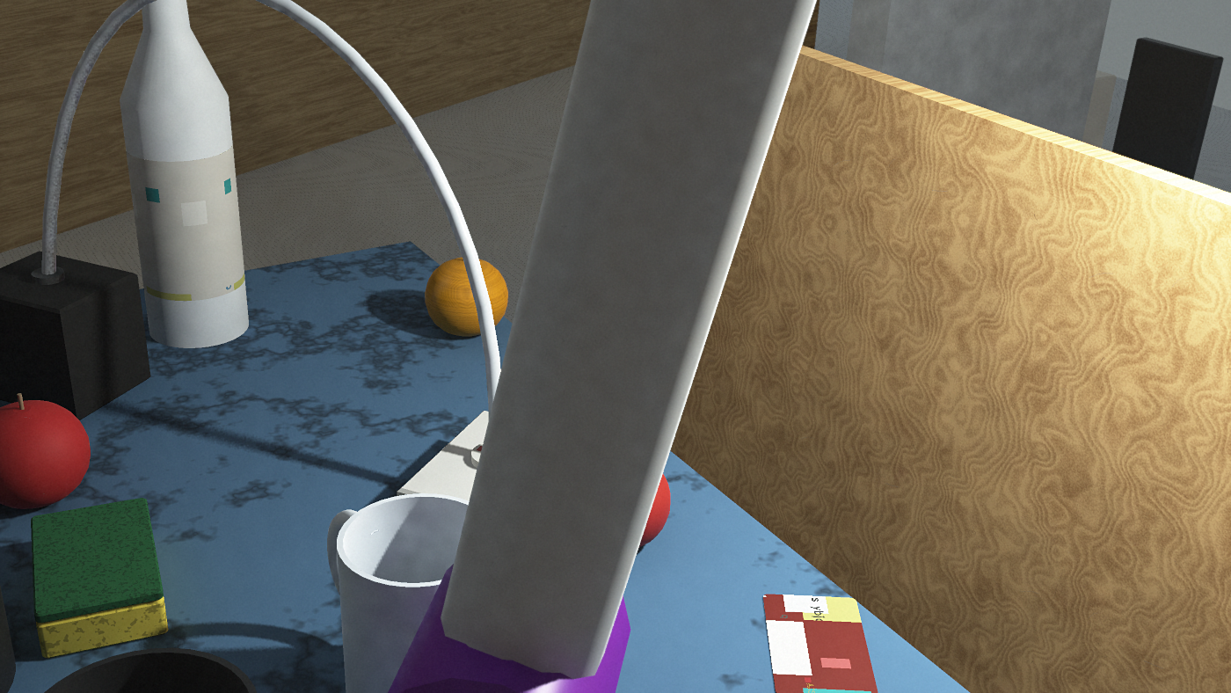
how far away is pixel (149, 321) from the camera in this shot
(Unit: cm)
101.3
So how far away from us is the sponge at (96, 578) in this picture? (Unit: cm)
69.3
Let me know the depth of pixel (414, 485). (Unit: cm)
78.3
